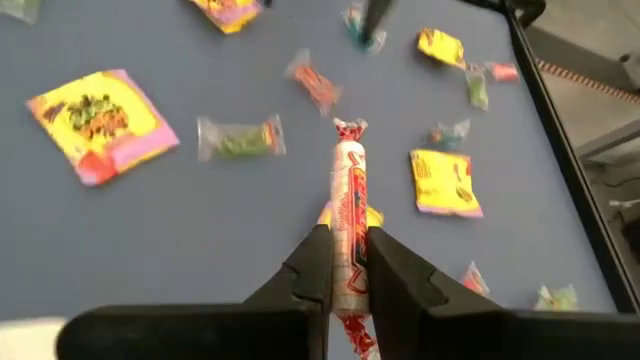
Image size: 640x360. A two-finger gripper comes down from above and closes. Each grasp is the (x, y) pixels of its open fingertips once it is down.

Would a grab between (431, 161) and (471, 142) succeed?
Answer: No

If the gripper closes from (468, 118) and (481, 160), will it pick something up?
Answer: No

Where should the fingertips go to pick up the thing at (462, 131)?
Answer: [[425, 114], [462, 161]]

